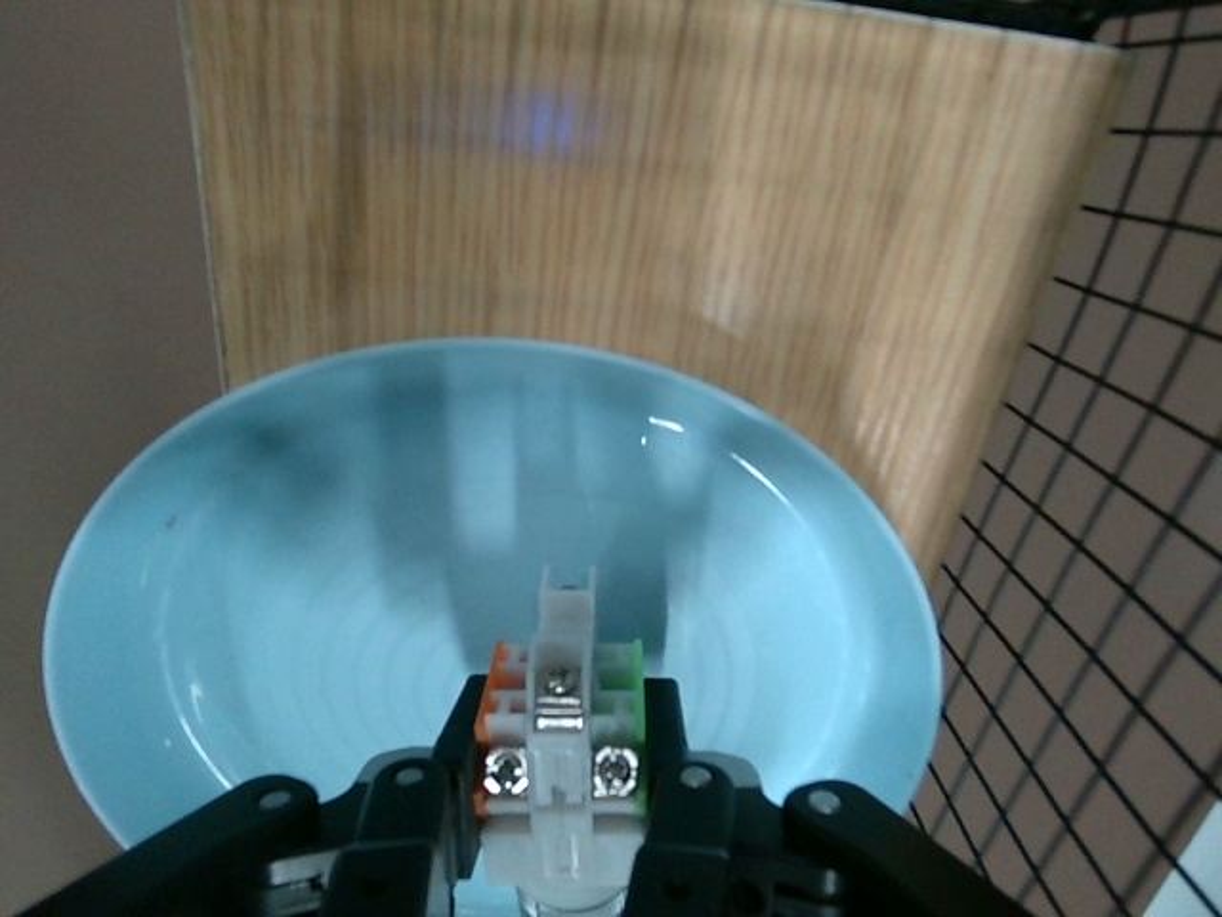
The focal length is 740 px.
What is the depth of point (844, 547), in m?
0.15
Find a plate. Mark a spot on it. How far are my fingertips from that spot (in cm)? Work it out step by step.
Where the fingertips would meet: pixel (570, 746), depth ≈ 16.4 cm
Plate: pixel (281, 597), depth ≈ 16.0 cm
Forward = object depth − fingertip depth = 16.0 − 16.4 = -0.4 cm
Right of the fingertips ≈ -6.3 cm
Down from the fingertips ≈ -3.4 cm
Total distance = √(forward² + right² + down²) = √((-0.4)² + (-6.3)² + (-3.4)²) = 7.2 cm
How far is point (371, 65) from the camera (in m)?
0.12
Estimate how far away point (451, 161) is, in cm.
12.5
